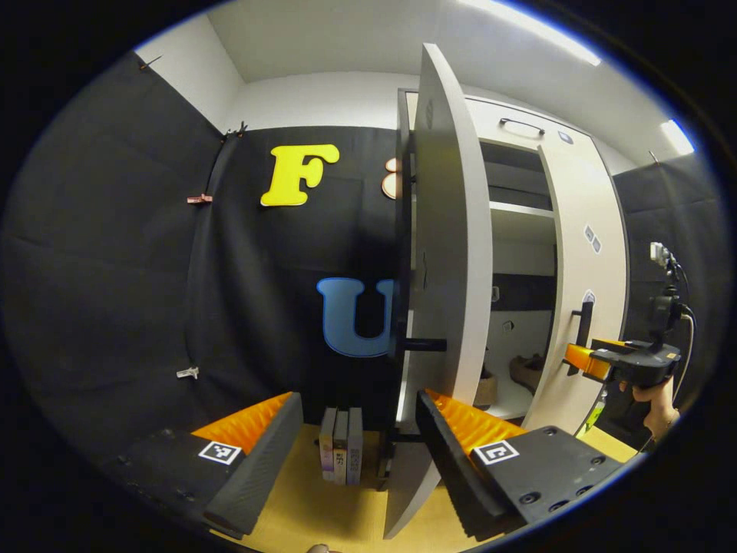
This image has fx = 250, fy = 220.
| depth excess of pixel [178, 355] over pixel [460, 128] | 49 centimetres |
| measured distance pixel [178, 355] to the small upright books at [341, 445] | 64 centimetres |
| pixel [460, 128] ↔ pixel [315, 310] distance | 83 centimetres |
| the small upright books at [341, 445] camera depth | 55 centimetres |
| dist pixel [506, 325] to pixel [500, 443] | 68 centimetres |
| pixel [500, 443] distance to camera | 6 centimetres |
